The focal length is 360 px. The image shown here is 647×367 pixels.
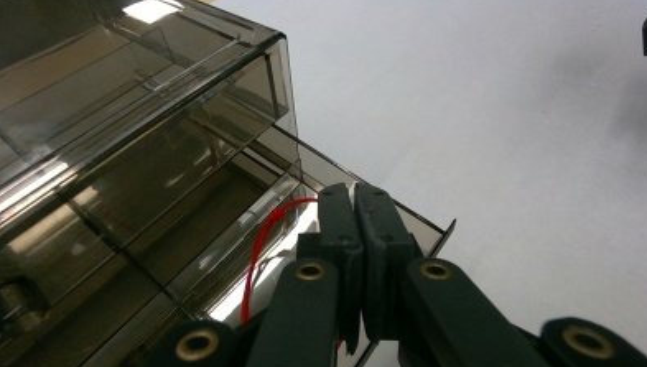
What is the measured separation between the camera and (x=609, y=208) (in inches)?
7.72

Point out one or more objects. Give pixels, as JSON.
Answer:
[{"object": "drawer", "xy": [417, 227]}]

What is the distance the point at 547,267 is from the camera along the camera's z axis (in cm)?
17.6

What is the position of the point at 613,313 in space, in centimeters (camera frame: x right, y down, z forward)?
(13.2, 5.9, 16.1)

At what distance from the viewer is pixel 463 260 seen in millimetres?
179

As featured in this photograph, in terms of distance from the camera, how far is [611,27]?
305mm

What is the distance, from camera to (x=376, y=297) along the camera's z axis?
0.078m

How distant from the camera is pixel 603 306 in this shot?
163 mm

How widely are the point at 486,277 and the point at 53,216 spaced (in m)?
0.174

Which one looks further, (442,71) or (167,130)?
(442,71)

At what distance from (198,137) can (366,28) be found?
252 millimetres

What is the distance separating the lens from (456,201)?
202 millimetres

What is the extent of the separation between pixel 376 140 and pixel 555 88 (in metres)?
0.143

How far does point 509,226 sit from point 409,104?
0.355ft

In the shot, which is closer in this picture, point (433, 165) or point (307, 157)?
point (307, 157)

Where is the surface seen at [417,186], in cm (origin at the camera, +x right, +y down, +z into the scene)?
(5.5, 0.2, 20.9)

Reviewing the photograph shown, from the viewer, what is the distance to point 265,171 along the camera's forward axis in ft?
0.587
